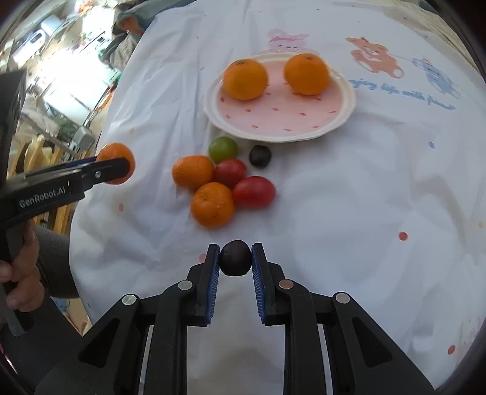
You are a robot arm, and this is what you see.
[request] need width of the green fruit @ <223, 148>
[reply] 3.1 cm.
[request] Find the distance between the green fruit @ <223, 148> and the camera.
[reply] 19.4 cm.
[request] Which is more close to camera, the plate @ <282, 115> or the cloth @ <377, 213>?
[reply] The cloth.
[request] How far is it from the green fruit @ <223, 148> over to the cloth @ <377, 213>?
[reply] 16.8 cm.
